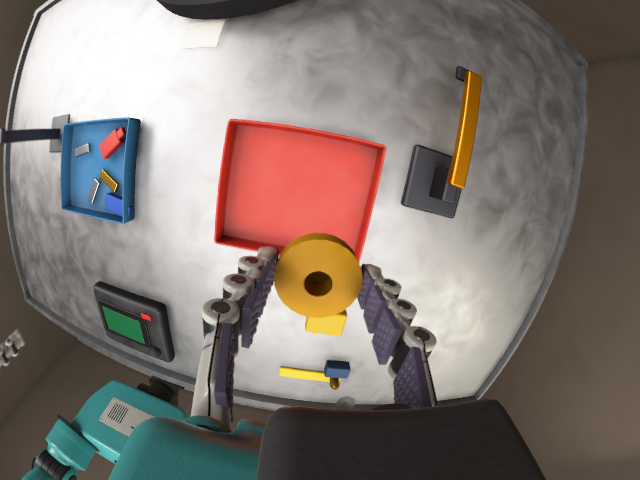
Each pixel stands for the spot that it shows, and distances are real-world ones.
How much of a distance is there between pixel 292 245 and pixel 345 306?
0.054 meters

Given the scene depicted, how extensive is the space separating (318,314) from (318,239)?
0.052 m

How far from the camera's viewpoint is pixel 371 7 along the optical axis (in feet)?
0.706

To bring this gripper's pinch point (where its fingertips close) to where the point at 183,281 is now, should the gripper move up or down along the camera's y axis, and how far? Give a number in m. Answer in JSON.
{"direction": "down", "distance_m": 0.036}

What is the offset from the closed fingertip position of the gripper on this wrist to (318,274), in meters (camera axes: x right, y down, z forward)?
(0.000, -0.003, 0.019)

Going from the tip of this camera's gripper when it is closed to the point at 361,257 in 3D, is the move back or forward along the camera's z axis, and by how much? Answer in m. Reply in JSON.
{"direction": "forward", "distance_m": 0.175}

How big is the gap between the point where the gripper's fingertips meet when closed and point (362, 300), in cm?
2.9

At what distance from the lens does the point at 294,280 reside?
14.8cm

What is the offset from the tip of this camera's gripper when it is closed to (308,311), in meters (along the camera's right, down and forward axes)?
(-0.007, 0.021, 0.010)

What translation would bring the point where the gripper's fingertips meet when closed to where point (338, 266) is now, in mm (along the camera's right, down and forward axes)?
(12, -11, -2)

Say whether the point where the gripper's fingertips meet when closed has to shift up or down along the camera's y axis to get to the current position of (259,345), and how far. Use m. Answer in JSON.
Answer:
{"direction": "down", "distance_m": 0.145}

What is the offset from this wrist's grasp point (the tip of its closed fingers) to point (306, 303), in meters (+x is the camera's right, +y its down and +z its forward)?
(-0.008, 0.014, 0.006)

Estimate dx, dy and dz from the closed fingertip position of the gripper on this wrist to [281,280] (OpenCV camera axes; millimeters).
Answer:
(-23, -1, 3)

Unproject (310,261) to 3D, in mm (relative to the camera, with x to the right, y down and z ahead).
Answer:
(-6, 13, 144)

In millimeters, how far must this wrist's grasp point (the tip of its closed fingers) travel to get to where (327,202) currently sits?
165

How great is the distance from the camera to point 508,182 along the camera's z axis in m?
0.291

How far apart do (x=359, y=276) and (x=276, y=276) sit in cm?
5.2

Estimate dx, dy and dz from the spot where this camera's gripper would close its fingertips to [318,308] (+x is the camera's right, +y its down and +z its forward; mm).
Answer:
(0, 18, 8)

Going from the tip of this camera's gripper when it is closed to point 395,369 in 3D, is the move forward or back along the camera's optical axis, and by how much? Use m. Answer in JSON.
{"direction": "back", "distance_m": 0.053}

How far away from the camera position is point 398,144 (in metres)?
0.277
